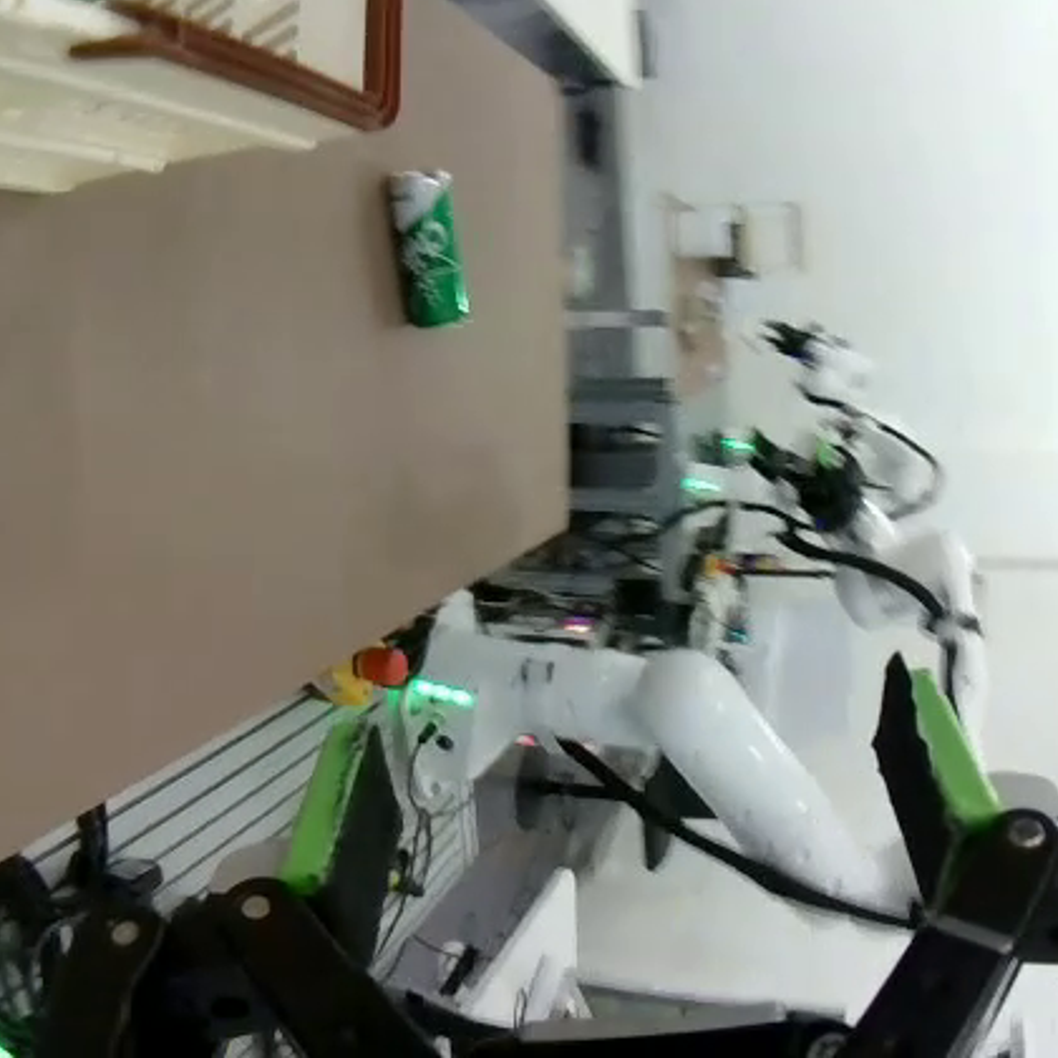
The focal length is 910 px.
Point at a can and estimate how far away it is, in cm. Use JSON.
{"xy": [419, 195], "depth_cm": 72.1}
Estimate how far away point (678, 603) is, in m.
2.962
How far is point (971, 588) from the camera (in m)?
1.050
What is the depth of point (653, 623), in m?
3.183
